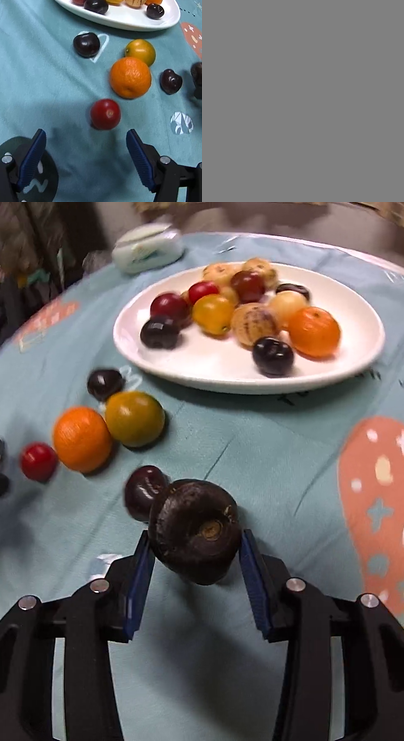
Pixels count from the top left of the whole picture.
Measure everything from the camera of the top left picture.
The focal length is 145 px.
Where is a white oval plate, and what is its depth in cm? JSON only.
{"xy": [132, 24], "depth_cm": 15.8}
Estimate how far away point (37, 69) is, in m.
0.162
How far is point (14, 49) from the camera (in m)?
0.167
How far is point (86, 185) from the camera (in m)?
0.126
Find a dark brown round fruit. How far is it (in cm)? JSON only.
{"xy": [200, 74], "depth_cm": 13.8}
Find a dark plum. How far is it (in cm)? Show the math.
Position in the image: (86, 44)
Edges: (74, 48), (100, 42)
Size in pixels = sqrt((100 - 74)^2 + (48 - 42)^2) = 27 px
True size: about 3.1 cm
Distance = focal length * true size / size in pixels = 145 * 3.1 / 27 = 16.6 cm
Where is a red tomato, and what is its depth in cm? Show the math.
Position in the image: (105, 114)
Edges: (103, 99), (107, 130)
Size in pixels = sqrt((107 - 103)^2 + (130 - 99)^2) = 31 px
True size: about 3.0 cm
Distance = focal length * true size / size in pixels = 145 * 3.0 / 31 = 14.0 cm
